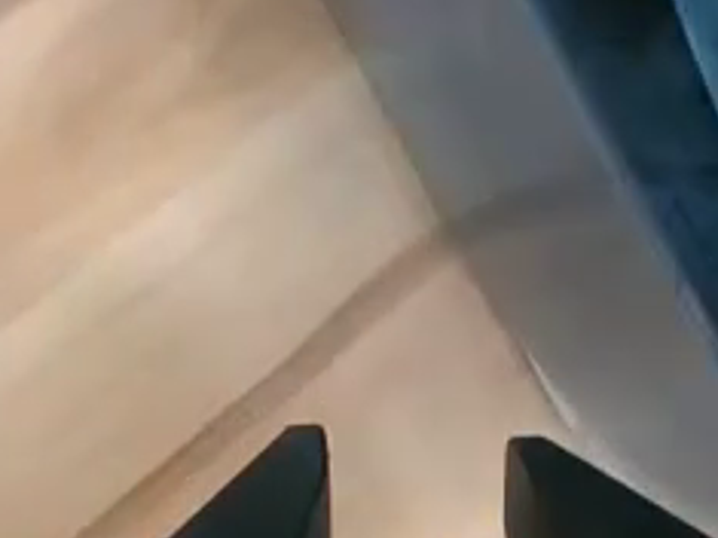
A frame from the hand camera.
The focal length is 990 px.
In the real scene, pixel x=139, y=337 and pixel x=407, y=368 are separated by 2 inches, point to point.
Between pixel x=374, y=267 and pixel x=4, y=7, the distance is 4 inches.
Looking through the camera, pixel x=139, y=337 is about 8 inches away.
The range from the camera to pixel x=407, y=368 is 8 inches.
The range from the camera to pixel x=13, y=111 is 8 inches.
